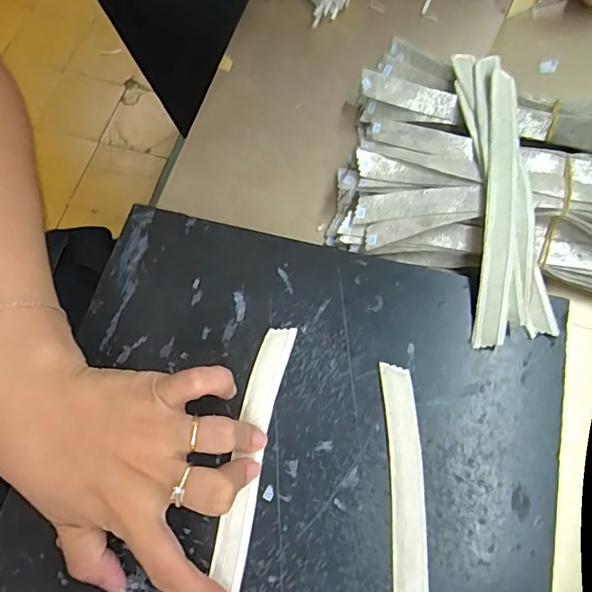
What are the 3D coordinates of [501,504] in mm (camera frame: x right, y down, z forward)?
(115, 116, 271)

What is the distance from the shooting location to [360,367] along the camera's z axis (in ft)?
0.998

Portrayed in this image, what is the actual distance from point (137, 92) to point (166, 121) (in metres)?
0.143

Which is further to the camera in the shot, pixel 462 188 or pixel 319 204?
pixel 319 204

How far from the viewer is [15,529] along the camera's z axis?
10.80 inches

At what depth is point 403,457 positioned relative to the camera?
281mm

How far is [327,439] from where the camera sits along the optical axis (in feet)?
0.943

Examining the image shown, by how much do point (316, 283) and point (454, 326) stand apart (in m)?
0.093

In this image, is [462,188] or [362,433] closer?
[362,433]

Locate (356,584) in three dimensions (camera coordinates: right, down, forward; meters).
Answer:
(0.032, 0.154, 0.260)

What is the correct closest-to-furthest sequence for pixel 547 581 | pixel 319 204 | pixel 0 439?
1. pixel 0 439
2. pixel 547 581
3. pixel 319 204

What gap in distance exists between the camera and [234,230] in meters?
0.341

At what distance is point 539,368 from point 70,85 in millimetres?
1483

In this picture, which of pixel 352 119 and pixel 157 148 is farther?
pixel 157 148

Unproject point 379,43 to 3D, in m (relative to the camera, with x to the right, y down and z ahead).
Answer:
(0.073, -0.220, 0.422)

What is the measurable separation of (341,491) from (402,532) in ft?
0.128

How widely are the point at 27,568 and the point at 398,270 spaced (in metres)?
0.278

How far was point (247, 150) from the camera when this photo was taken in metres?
0.389

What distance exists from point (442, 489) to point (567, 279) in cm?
16.6

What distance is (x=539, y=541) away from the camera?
264 mm

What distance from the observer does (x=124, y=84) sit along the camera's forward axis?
4.313 ft

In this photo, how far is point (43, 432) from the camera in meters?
0.226

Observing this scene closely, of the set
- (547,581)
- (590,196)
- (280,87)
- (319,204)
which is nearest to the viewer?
(547,581)
